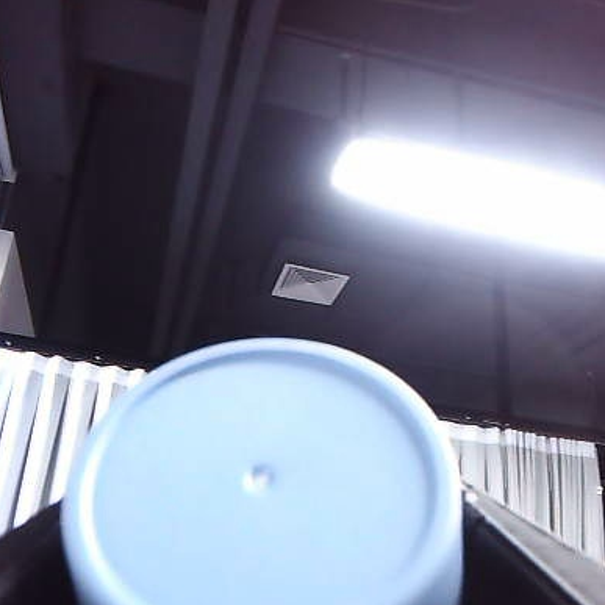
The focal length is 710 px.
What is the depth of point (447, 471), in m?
0.103
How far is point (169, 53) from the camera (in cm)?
295.2
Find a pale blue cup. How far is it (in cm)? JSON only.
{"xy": [260, 502], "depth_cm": 10.1}
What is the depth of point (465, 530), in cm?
12.5
